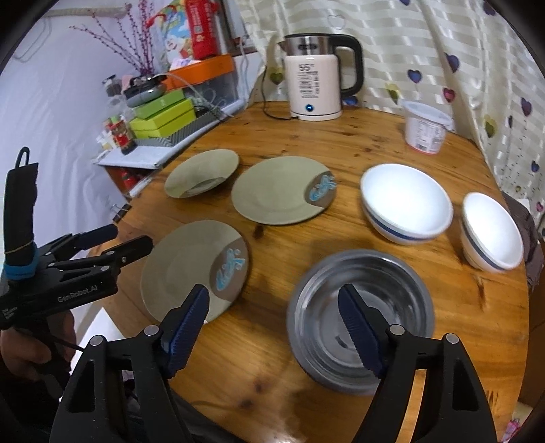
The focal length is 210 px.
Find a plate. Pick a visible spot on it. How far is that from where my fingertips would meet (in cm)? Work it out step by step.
Where the fingertips would meet: pixel (273, 288), depth ≈ 12.9 cm
Plate: pixel (281, 189), depth ≈ 30.5 cm
Forward = object depth - fingertip depth = 30.5 - 12.9 = 17.6 cm
Right of the fingertips ≈ 1.2 cm
Down from the fingertips ≈ -9.7 cm
Total distance = √(forward² + right² + down²) = √(17.6² + 1.2² + (-9.7)²) = 20.1 cm
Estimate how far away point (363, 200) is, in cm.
20.0
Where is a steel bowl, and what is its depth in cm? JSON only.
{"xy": [387, 283], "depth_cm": 17.5}
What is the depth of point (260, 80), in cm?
54.6
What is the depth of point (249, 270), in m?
0.236
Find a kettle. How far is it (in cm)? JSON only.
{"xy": [315, 93], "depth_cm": 41.8}
